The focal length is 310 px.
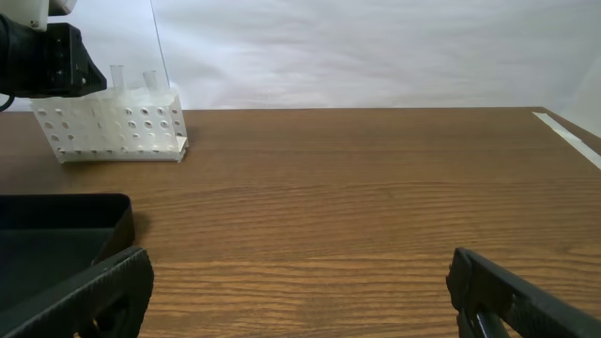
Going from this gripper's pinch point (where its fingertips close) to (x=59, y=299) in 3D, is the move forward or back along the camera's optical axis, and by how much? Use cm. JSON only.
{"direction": "back", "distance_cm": 3.3}

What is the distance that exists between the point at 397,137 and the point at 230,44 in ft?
1.11

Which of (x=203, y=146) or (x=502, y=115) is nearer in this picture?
(x=203, y=146)

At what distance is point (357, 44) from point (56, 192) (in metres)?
0.52

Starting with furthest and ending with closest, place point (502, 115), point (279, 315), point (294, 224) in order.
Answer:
point (502, 115), point (294, 224), point (279, 315)

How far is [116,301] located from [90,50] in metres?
0.61

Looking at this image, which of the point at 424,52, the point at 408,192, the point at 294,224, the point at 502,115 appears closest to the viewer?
the point at 294,224

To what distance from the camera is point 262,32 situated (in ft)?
1.77

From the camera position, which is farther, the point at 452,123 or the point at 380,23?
the point at 452,123

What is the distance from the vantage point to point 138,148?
0.44 metres

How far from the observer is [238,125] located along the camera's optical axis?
1.834 ft

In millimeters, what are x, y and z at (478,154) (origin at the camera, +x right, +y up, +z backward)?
(287, 29, -492)

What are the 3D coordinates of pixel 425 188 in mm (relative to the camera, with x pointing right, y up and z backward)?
(170, -22, -415)

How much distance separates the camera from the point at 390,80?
0.60 meters

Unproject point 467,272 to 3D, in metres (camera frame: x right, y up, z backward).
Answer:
(0.045, -0.027, -0.083)

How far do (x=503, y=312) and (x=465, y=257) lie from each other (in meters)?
0.02

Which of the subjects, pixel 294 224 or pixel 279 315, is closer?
pixel 279 315

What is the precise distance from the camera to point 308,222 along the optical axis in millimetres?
355

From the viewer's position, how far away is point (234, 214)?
363 millimetres

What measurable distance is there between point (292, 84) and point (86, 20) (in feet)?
1.20

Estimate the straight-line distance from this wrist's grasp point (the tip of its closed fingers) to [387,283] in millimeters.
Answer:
222

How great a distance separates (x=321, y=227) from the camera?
1.143 feet

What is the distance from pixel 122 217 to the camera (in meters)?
0.29

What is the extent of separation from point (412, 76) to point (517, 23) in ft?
0.67

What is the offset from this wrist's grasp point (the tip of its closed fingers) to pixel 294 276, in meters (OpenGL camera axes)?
(-0.007, -0.071, -0.196)

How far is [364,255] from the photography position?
31.6 cm

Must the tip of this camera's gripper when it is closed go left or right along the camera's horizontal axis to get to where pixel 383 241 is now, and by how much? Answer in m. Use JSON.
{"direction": "right", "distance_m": 0.090}
